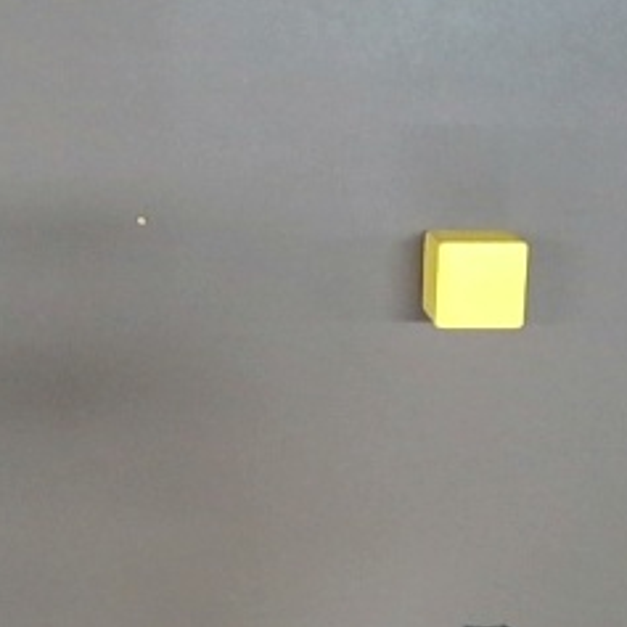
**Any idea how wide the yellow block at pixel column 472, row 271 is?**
Around 5.5 centimeters across.

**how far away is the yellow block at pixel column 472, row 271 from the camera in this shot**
Approximately 56.8 centimeters.

